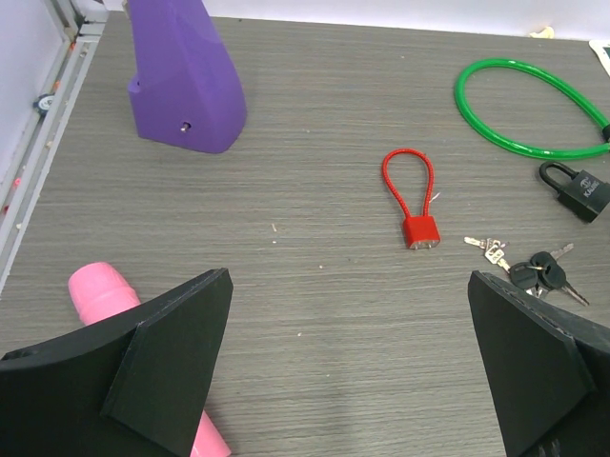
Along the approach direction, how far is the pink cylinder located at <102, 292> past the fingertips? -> 3.9 in.
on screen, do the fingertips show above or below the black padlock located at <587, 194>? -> Below.
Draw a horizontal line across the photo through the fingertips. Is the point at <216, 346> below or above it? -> Below.
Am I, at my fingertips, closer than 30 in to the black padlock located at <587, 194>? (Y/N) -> Y.
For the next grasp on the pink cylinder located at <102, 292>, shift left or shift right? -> Left.
